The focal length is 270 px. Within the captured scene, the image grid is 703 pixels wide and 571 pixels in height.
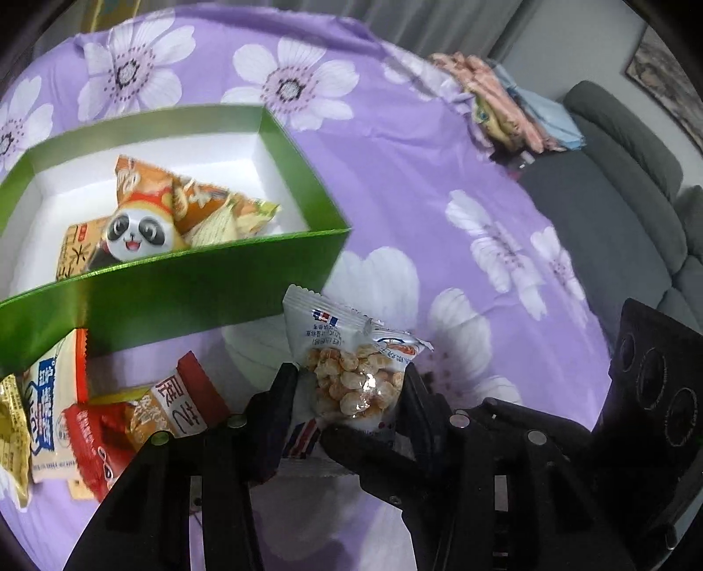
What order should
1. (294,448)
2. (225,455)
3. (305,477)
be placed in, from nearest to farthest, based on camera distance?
1. (225,455)
2. (294,448)
3. (305,477)

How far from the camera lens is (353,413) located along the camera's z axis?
9.5 centimetres

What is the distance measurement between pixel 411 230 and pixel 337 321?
20.0 cm

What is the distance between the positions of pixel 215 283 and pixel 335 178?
8.88 inches

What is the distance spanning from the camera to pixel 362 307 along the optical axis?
0.655 feet

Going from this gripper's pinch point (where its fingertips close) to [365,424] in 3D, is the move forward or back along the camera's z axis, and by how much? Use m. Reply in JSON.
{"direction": "back", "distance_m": 0.034}

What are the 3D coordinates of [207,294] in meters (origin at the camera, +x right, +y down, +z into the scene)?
(-0.070, -0.002, 0.120)

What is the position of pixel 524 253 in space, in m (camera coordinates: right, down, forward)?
(0.330, -0.088, 0.427)

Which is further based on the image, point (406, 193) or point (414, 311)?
point (406, 193)

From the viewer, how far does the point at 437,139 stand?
0.466 m

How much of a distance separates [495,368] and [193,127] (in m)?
0.365

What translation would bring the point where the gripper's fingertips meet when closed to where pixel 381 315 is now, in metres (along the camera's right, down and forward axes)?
(0.024, -0.023, 0.071)

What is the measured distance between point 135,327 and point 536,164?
2.764ft

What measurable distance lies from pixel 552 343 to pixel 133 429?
41.6 centimetres

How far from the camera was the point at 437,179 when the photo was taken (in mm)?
412

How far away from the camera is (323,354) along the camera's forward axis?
0.105m

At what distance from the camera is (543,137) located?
492 mm

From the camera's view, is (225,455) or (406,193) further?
(406,193)

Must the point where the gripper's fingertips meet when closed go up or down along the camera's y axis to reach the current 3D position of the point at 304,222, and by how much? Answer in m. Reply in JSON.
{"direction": "up", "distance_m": 0.087}

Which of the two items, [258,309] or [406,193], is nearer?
[258,309]

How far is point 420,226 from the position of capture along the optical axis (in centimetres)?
29.4

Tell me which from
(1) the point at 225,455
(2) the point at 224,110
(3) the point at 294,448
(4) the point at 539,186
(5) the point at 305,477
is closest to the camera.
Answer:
(1) the point at 225,455

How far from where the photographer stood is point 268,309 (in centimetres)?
16.2

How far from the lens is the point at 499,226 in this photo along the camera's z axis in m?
0.446

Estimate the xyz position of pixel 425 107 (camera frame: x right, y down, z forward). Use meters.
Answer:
(0.151, -0.382, 0.423)

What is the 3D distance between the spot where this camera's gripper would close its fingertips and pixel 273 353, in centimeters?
5.2

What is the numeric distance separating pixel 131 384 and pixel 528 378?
325mm
